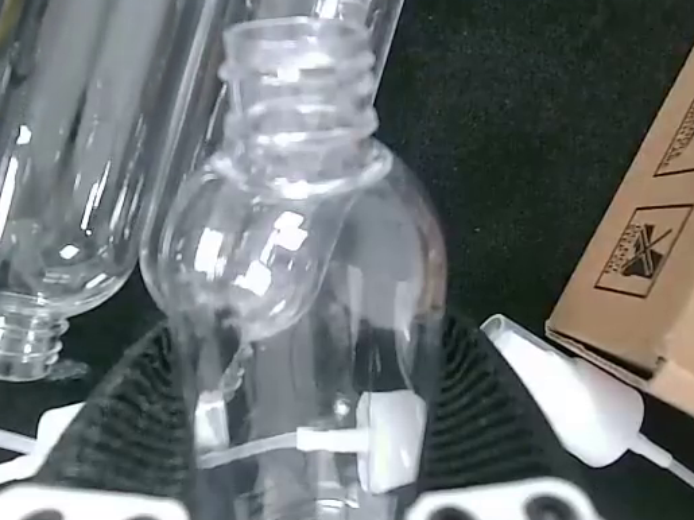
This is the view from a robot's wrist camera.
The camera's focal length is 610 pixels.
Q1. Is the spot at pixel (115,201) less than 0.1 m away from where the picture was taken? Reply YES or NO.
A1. NO

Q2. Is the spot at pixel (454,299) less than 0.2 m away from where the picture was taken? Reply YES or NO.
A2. YES

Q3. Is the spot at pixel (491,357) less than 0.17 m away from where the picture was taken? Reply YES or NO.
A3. YES

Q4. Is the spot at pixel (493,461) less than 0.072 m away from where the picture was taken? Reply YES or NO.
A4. NO

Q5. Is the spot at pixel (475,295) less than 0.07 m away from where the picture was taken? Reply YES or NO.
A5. NO

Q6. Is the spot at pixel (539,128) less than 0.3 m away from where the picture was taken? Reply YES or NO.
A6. YES

